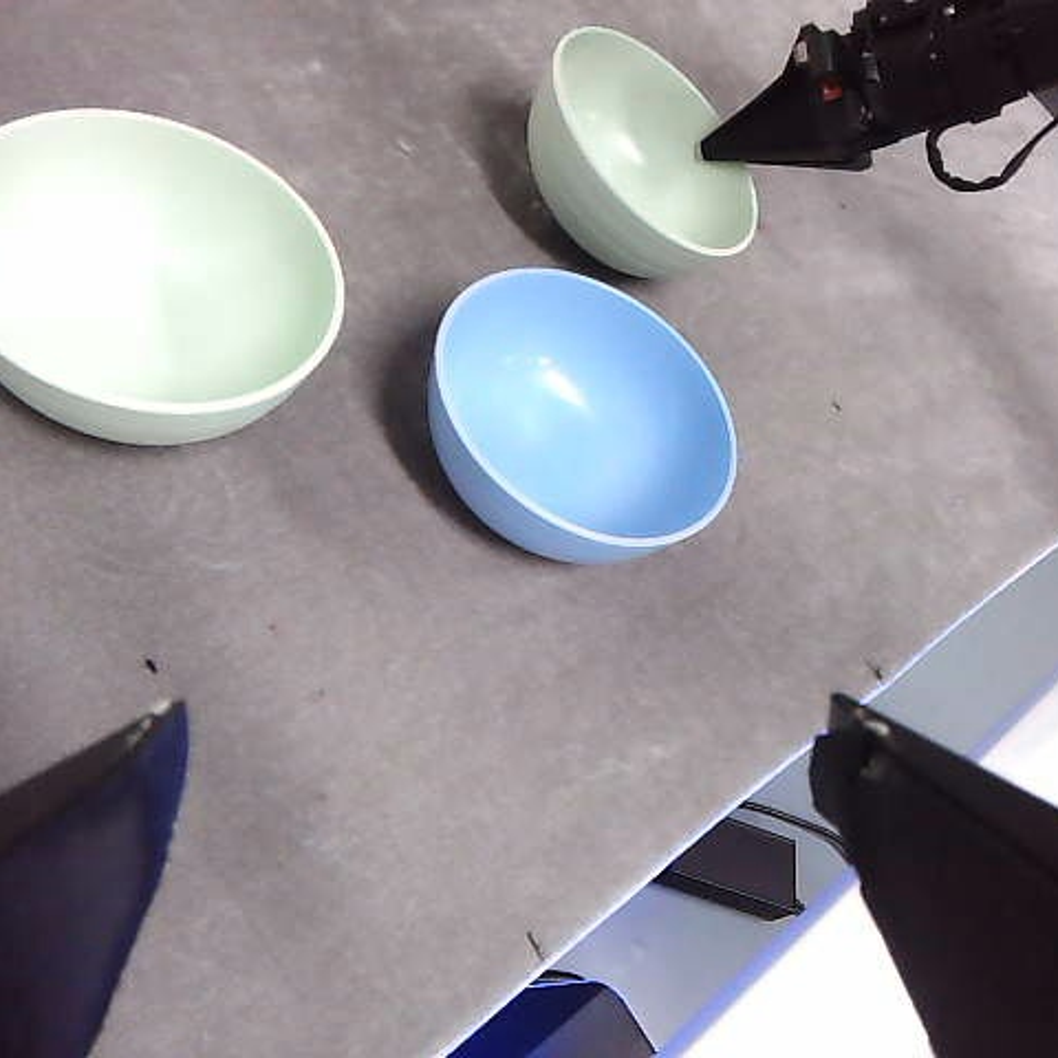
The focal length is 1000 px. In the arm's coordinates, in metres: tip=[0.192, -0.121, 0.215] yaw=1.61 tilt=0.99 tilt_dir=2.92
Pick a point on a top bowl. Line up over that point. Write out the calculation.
Top bowl: pixel (133, 274)
Where the gripper would land: (243, 994)
Offset right in the picture ≈ -0.081 m
Offset up in the picture ≈ 0.256 m
Picture right, in the arm's axes = (cos(yaw), sin(yaw)) = (cos(1.61), sin(1.61)) = (-0.039, 0.999)
Picture up, in the arm's axes = (-sin(yaw), cos(yaw)) = (-0.999, -0.039)
Move = offset right · picture right + offset up · picture up = -0.081 · (-0.039, 0.999) + 0.256 · (-0.999, -0.039) = (-0.253, -0.091) m
New position = tip + move = (0.192, -0.121) + (-0.253, -0.091) = (-0.061, -0.212) m
Length of the move = √((-0.253)² + (-0.091)²) = 0.269 m
Lined up before moving (within 0.02 m)? 0.269 ≥ 0.02, so no
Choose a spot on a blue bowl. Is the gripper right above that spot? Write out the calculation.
Blue bowl: pixel (580, 419)
Where the gripper would land: (243, 994)
Offset right in the picture ≈ 0.119 m
Offset up in the picture ≈ 0.246 m
Picture right, in the arm's axes = (cos(yaw), sin(yaw)) = (cos(1.61), sin(1.61)) = (-0.039, 0.999)
Picture up, in the arm's axes = (-sin(yaw), cos(yaw)) = (-0.999, -0.039)
Move = offset right · picture right + offset up · picture up = 0.119 · (-0.039, 0.999) + 0.246 · (-0.999, -0.039) = (-0.250, 0.109) m
New position = tip + move = (0.192, -0.121) + (-0.250, 0.109) = (-0.058, -0.012) m
Length of the move = √((-0.250)² + 0.109²) = 0.273 m
Lined up (within 0.02 m)? 0.273 ≥ 0.02, so no
